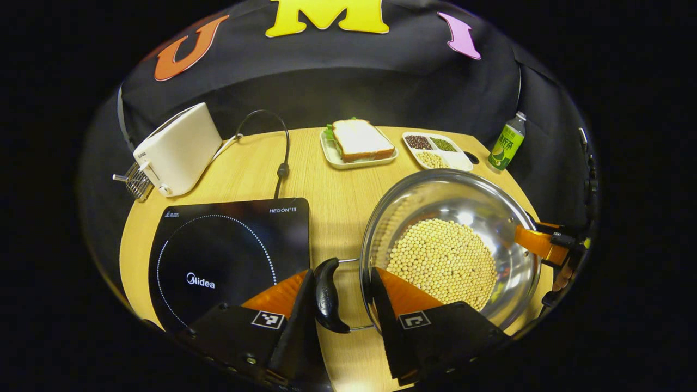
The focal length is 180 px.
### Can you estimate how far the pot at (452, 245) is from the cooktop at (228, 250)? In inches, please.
approx. 10.5 inches

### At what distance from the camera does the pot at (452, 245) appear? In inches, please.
approx. 7.4 inches

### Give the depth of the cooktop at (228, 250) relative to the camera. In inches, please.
approx. 5.9 inches

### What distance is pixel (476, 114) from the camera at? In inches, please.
approx. 16.1 inches

